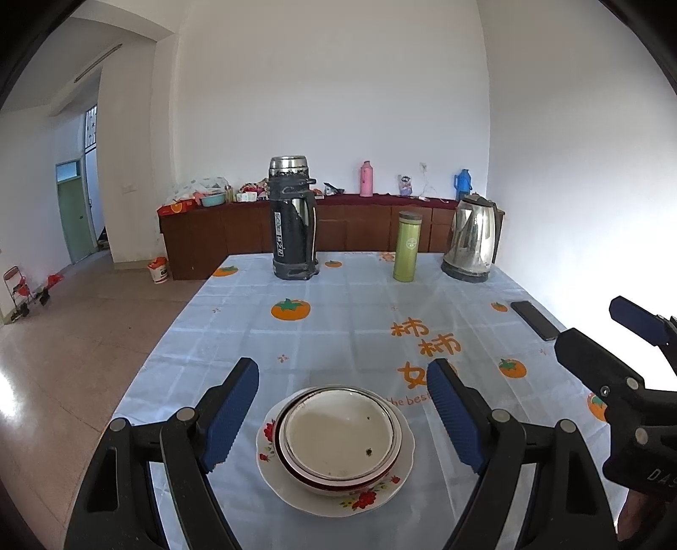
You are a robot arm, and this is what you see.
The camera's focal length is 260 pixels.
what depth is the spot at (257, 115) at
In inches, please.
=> 84.8 inches.
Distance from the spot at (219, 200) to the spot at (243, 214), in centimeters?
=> 36.8 centimeters.
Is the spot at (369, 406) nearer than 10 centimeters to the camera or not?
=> No.
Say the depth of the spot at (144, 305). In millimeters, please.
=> 2102 millimeters.
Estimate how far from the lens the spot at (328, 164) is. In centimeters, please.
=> 242.6 centimeters.
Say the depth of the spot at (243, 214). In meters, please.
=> 2.260 meters.
